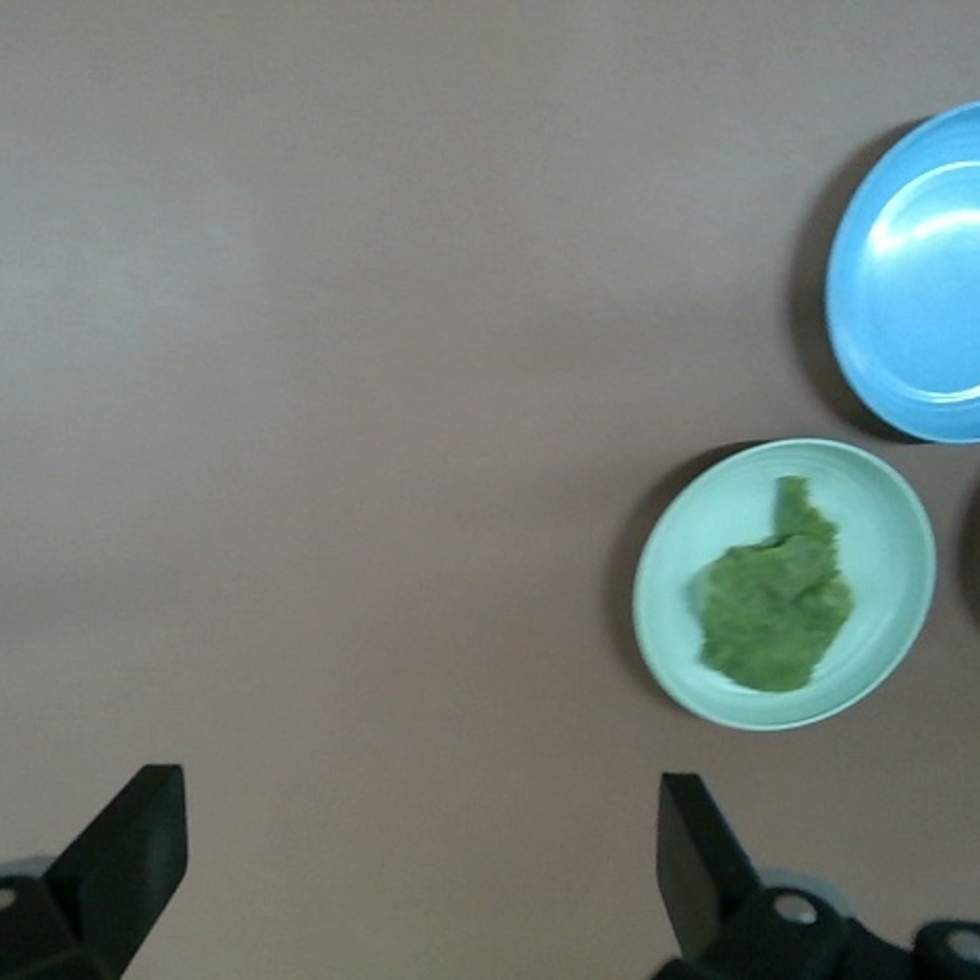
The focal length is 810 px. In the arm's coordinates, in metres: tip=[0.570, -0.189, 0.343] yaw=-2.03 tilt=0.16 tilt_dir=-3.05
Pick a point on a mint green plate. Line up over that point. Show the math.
Mint green plate: at (723, 509)
Going straight down, the gripper lands at: (410, 487)
Error right in the image ~ 0.198 m
Error up in the image ~ -0.021 m
Image right, in the arm's axes = (cos(yaw), sin(yaw)) = (cos(-2.03), sin(-2.03)) = (-0.443, -0.896)
Image up, in the arm's axes = (-sin(yaw), cos(yaw)) = (0.896, -0.443)
Move = error right * image right + error up * image up = 0.198 * (-0.443, -0.896) + (-0.021) * (0.896, -0.443) = (-0.107, -0.168) m
Target = tip + move = (0.570, -0.189) + (-0.107, -0.168) = (0.463, -0.357) m
Length of the move = sqrt((-0.107)**2 + (-0.168)**2) = 0.199 m
Lined up before the move (within 0.02 m)? 0.199 >= 0.02, so no
